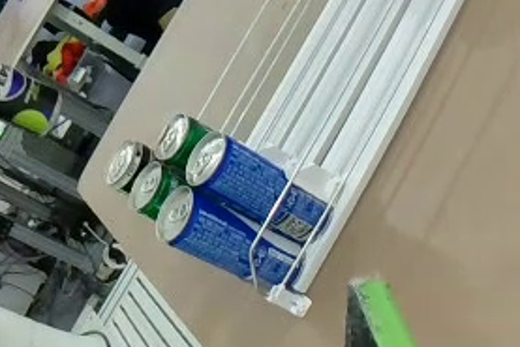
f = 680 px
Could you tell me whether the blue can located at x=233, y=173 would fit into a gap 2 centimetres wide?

No

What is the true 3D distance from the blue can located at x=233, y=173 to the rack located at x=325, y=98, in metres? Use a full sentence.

The direct distance between the blue can located at x=233, y=173 and the rack located at x=325, y=98 works out to 0.201 metres.

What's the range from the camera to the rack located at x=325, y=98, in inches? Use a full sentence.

From where the picture was taken, the rack located at x=325, y=98 is about 28.4 inches away.

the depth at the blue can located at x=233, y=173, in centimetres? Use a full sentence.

Measured from the camera, the blue can located at x=233, y=173 is 56.3 centimetres away.

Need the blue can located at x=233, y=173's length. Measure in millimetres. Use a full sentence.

The object referred to as the blue can located at x=233, y=173 is roughly 129 millimetres long.

